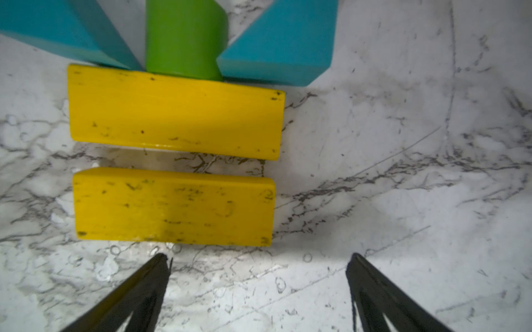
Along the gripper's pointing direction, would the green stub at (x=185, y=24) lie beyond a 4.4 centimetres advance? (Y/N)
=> N.
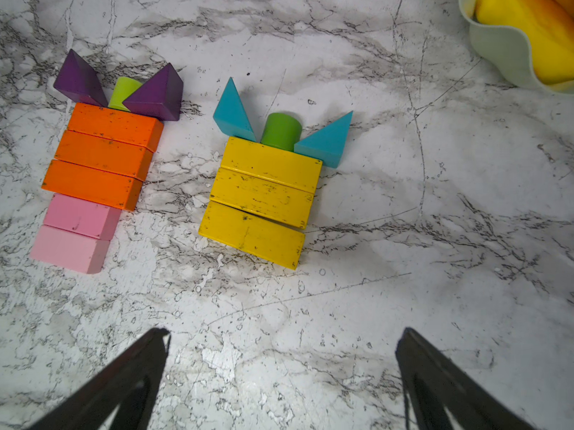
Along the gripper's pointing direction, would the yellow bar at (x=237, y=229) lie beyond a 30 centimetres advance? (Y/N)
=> N.
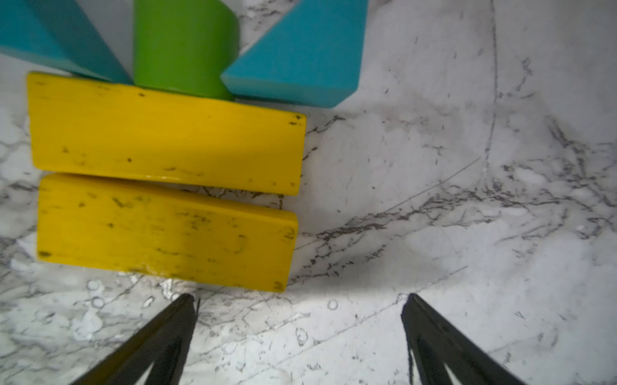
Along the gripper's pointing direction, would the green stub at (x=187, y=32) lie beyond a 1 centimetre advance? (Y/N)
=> Y.
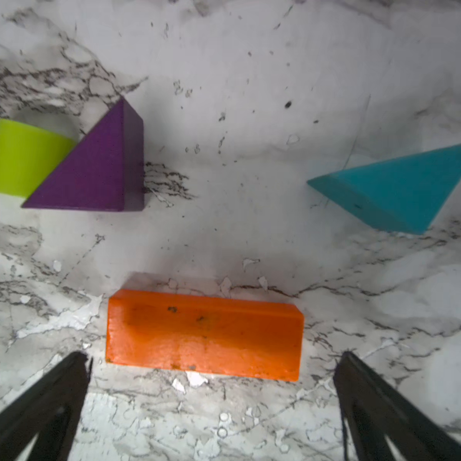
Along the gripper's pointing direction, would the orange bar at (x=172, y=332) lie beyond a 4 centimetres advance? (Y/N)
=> N.
